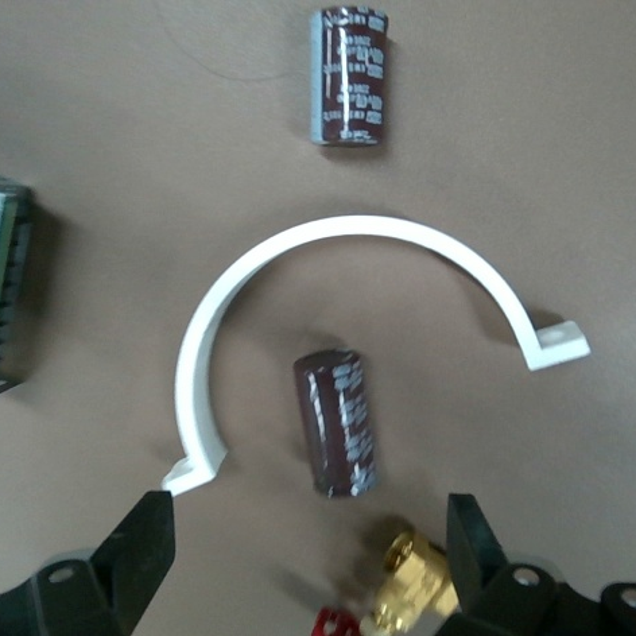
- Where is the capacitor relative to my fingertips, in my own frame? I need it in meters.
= 0.009 to the right, 0.017 up, 0.063 forward
